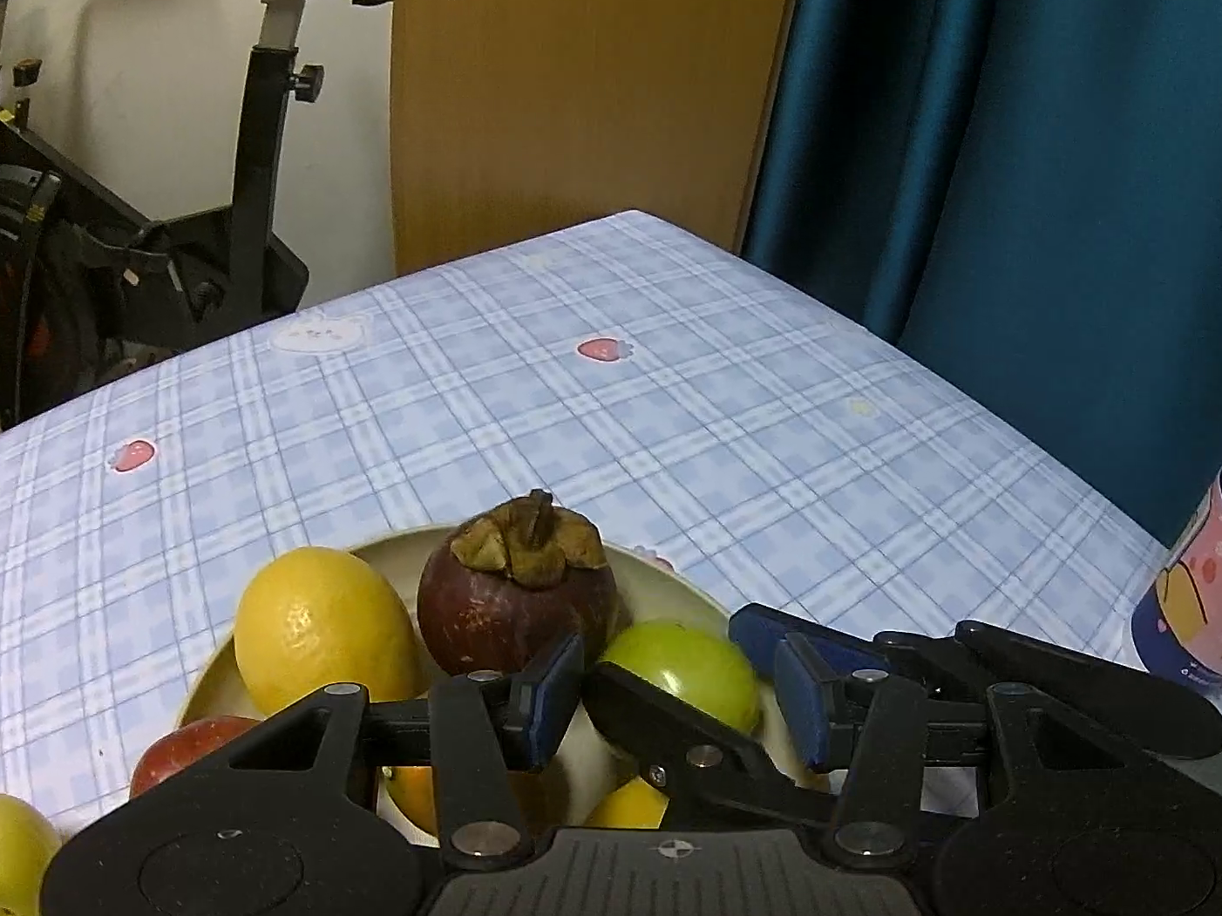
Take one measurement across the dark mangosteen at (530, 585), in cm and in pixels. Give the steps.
Real size ≈ 5.7 cm
Opposite edges: (419, 625), (607, 558)
Size in the image = sqrt((607 - 419)^2 + (625 - 558)^2) = 200 px
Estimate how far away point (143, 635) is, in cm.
18.1
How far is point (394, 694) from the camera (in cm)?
15.6
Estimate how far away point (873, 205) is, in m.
0.490
